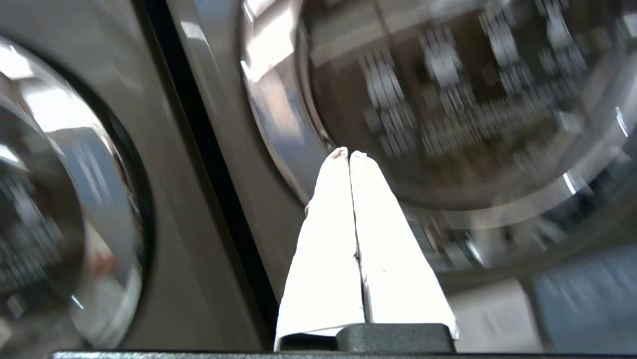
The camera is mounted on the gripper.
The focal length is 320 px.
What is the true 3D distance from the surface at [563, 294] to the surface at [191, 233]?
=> 0.493 m
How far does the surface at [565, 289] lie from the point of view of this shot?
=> 0.406 m
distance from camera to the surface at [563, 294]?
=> 0.407 m
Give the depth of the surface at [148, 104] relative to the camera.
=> 0.431 m
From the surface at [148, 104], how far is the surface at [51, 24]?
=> 0.142 m
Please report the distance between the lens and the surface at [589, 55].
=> 0.380 m
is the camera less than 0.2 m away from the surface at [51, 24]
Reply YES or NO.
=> NO
